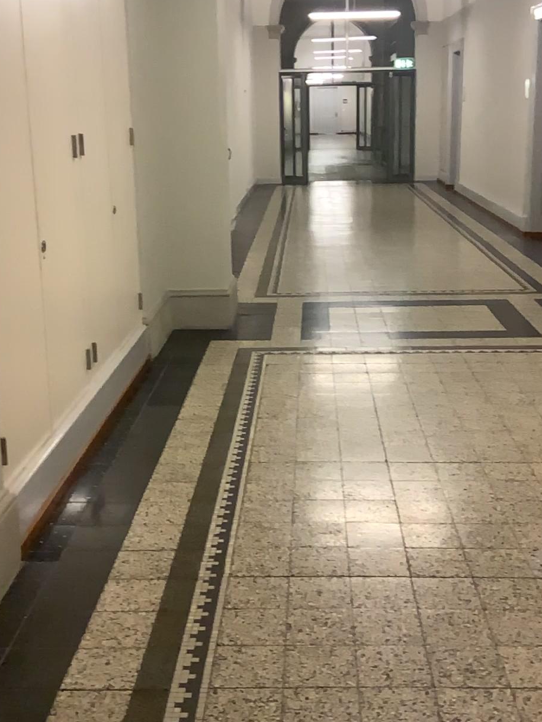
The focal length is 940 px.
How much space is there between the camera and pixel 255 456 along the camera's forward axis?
4246 millimetres

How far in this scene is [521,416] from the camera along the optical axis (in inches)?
182

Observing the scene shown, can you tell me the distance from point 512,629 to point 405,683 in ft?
1.38

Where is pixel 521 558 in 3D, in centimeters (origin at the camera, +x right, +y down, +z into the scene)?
(85, 67, 324)

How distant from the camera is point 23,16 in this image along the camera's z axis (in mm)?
3453

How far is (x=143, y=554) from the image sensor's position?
3.35 m

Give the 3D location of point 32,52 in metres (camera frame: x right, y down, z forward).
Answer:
(-0.91, -1.18, 3.55)

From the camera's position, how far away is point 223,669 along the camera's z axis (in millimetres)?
2681

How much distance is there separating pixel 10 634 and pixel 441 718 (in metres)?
1.27

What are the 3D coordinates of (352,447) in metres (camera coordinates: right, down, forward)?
(0.37, 0.39, 4.31)

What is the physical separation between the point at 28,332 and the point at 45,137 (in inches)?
31.4

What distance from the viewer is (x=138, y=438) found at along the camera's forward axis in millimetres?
4516

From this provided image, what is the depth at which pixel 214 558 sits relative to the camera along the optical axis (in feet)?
10.9

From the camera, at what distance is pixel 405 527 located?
3508 mm

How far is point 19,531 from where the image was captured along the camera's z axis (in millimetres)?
3313
